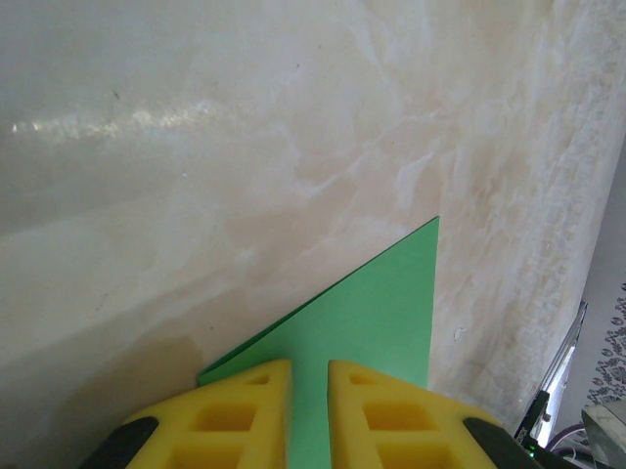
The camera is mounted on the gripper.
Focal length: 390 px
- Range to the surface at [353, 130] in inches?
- Roughly 3.6 in
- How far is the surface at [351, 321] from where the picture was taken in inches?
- Roughly 4.4 in
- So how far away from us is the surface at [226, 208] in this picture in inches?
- Roughly 2.8 in
